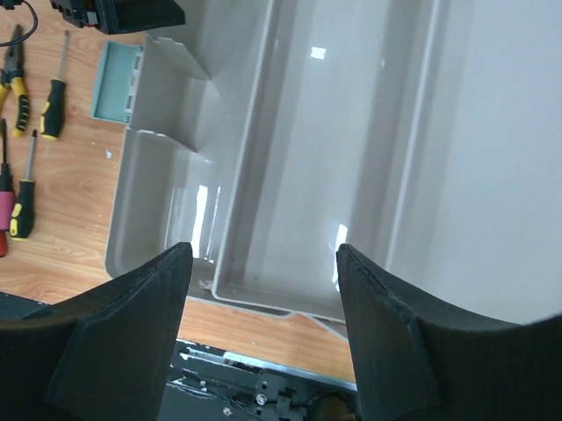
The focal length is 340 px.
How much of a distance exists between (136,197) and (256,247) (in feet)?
0.54

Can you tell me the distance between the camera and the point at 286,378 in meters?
0.45

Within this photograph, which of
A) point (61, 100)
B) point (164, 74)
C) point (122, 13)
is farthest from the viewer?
point (61, 100)

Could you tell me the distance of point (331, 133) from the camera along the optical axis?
316mm

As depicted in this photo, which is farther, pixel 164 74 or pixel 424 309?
pixel 164 74

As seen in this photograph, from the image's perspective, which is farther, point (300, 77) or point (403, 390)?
point (300, 77)

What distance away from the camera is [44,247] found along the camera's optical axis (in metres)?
0.48

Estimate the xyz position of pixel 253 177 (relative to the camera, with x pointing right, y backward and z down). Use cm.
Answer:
(-2.4, -32.4, -2.9)

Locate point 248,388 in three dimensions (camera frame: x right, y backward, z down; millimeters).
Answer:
(-40, -456, 243)

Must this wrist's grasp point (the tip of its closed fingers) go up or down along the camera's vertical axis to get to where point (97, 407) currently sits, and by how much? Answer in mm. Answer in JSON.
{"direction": "down", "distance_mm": 25}

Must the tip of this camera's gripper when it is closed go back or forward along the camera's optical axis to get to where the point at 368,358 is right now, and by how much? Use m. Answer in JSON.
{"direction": "back", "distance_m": 0.049}

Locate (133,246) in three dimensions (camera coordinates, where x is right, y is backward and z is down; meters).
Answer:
(-0.171, -0.402, 0.045)

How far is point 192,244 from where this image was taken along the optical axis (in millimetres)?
464

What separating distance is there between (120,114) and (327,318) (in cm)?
30.9

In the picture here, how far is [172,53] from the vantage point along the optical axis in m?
0.39

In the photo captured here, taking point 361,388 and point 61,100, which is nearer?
point 361,388

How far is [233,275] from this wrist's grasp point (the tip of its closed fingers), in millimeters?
173

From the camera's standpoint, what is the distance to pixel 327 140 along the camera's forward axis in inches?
12.46

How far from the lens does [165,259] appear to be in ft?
0.40

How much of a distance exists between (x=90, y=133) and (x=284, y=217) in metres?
0.34

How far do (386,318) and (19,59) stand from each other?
24.12 inches

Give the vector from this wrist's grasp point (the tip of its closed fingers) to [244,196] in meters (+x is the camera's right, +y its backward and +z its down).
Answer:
(-0.025, -0.167, -0.030)

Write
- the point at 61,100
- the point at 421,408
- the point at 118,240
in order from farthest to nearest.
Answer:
the point at 61,100 > the point at 118,240 > the point at 421,408

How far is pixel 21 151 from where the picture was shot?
19.23 inches

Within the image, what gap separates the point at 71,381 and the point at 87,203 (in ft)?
1.57

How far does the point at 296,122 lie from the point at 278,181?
5.9 cm

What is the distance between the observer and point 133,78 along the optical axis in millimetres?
366
